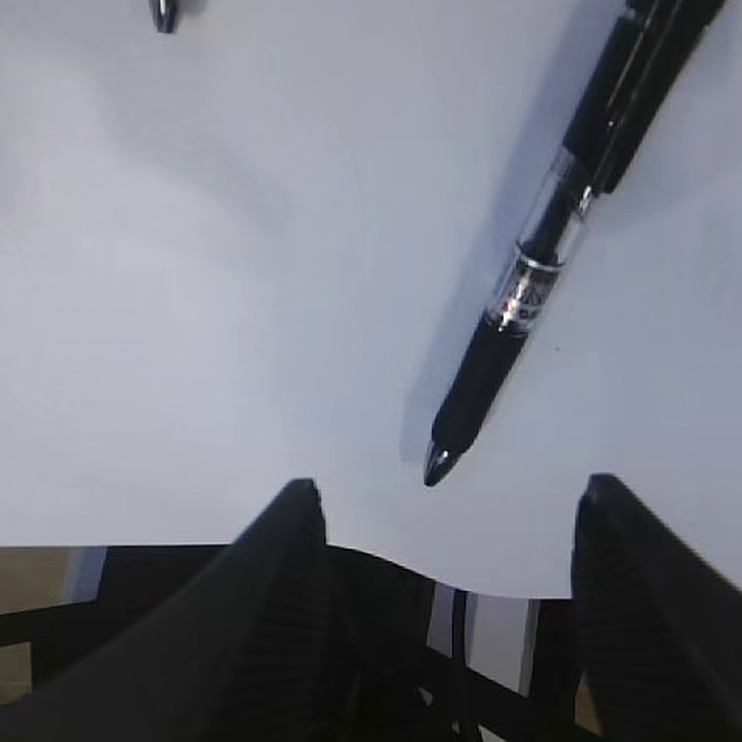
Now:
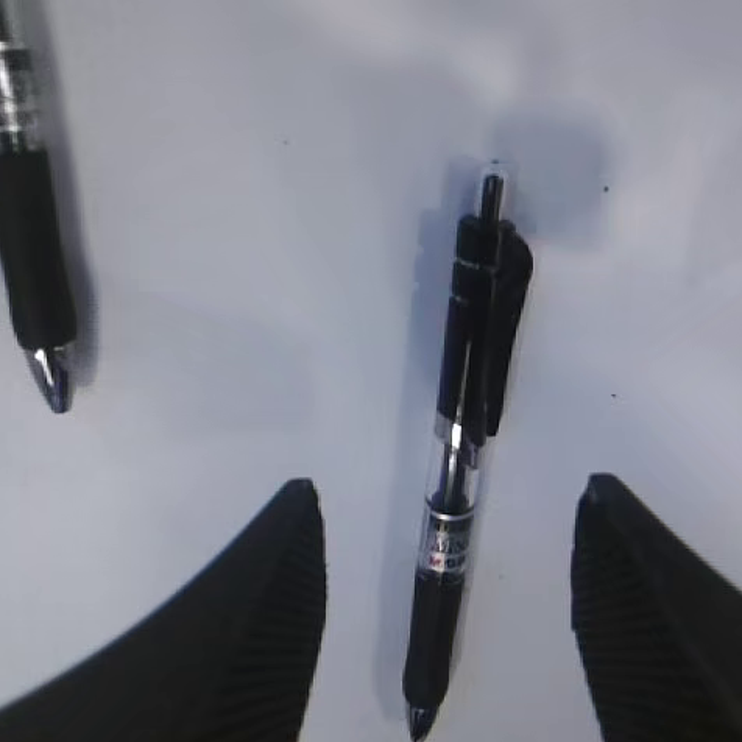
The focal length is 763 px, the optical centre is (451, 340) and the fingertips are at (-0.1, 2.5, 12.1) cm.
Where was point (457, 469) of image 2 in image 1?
[562, 217]
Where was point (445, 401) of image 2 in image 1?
[575, 135]
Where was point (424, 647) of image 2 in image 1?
[466, 394]
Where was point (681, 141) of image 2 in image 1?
out of view
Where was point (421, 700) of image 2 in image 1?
[446, 445]
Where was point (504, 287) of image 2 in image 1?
[685, 15]
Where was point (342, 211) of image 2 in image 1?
out of view
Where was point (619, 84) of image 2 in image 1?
out of view
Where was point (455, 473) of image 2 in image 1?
[559, 220]
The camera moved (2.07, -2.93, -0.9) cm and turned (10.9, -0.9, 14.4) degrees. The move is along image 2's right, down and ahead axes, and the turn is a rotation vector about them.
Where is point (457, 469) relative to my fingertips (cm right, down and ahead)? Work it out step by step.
Same point in image 1: (562, 217)
Lens distortion: small
Without the rotation = (562, 217) rotated by (-10.9, 0.9, -14.4) degrees = (557, 337)
Shift in y = 337 - 469 = -132 px
Pixels from centre = 337 - 340 = -3 px
Depth = (focal length · move down - pixels from centre · move ahead) / shift = (763 · (-2.93) - (-3) · (-0.9)) / (-132) = (-2235.59 - 2.7) / (-132) = -2238.29 / (-132) = 17.0 cm
Right of the camera = (x - centre x) · depth / focal length = (457 - 451) · 17.0 / 763 = 0.1 cm
Down from the camera = (y - centre y) · depth / focal length = (469 - 340) · 17.0 / 763 = 2.9 cm
Offset = (right, down, depth) - fingertips = (0.1, 2.9, 17.0) - (-0.1, 2.5, 12.1) = (0.2, 0.4, 4.9) cm
Between the fingers? no
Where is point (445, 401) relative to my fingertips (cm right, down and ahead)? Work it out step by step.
Same point in image 1: (575, 135)
Lens distortion: small
Without the rotation = (575, 135) rotated by (-10.9, 0.9, -14.4) degrees = (547, 258)
Shift in y = 258 - 401 = -143 px
Pixels from centre = 258 - 340 = -82 px
Depth = (focal length · move down - pixels from centre · move ahead) / shift = (763 · (-2.93) - (-82) · (-0.9)) / (-143) = (-2235.59 - 73.8) / (-143) = -2309.39 / (-143) = 16.1 cm
Right of the camera = (x - centre x) · depth / focal length = (445 - 451) · 16.1 / 763 = -0.1 cm
Down from the camera = (y - centre y) · depth / focal length = (401 - 340) · 16.1 / 763 = 1.3 cm
Offset = (right, down, depth) - fingertips = (-0.1, 1.3, 16.1) - (-0.1, 2.5, 12.1) = (0.0, -1.2, 4.0) cm
Between the fingers? no
